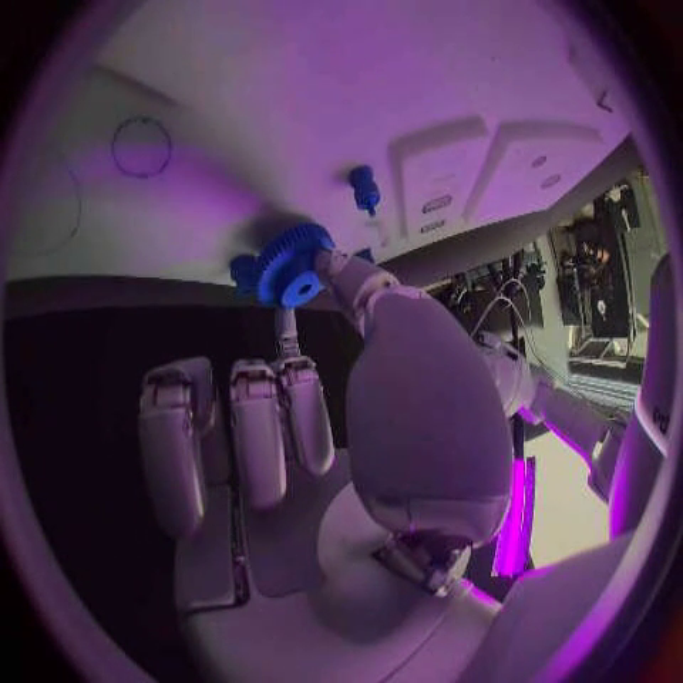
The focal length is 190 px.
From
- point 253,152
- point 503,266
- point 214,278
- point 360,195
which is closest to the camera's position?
point 253,152

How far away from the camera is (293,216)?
11.5 cm

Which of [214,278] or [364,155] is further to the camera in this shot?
[214,278]

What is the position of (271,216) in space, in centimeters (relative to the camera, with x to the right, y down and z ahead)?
(-4.0, -6.3, 10.7)

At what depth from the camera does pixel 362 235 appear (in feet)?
0.55

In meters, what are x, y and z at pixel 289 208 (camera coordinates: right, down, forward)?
(-0.028, -0.066, 0.105)

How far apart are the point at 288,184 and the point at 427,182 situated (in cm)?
8.8

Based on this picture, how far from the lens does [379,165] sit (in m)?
0.09

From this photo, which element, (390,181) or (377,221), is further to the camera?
(377,221)

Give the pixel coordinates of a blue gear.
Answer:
(295, 265)

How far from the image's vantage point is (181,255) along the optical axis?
0.323 ft

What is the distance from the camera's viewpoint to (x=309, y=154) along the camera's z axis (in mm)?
72

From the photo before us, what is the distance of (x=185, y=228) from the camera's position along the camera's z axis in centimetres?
8.1

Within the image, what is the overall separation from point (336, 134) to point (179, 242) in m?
0.10

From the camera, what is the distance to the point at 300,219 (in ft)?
0.39

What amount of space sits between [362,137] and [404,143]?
0.079 ft

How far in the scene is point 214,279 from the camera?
147 mm
